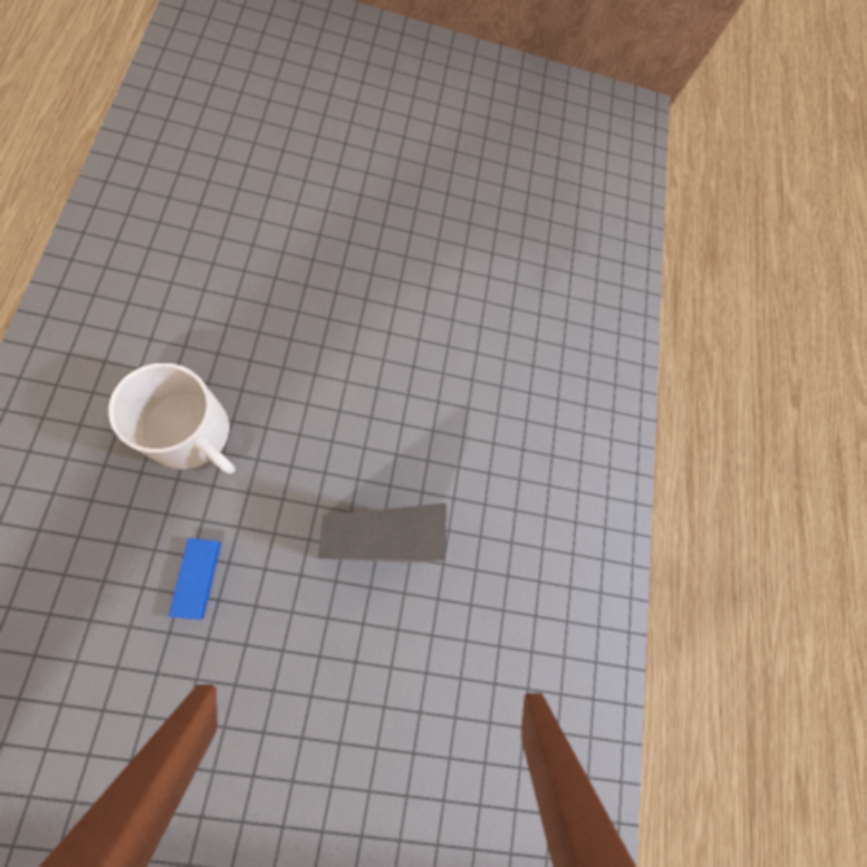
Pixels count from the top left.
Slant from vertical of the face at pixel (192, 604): 89 degrees
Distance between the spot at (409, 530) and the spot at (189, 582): 22.7 cm
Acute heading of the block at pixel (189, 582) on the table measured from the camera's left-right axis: 83 degrees
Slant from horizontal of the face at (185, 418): 0 degrees
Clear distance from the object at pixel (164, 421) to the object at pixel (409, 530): 9.9 cm
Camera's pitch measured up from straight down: 18 degrees
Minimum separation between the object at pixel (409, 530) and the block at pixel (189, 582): 9.6 cm
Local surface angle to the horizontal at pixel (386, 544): 57 degrees
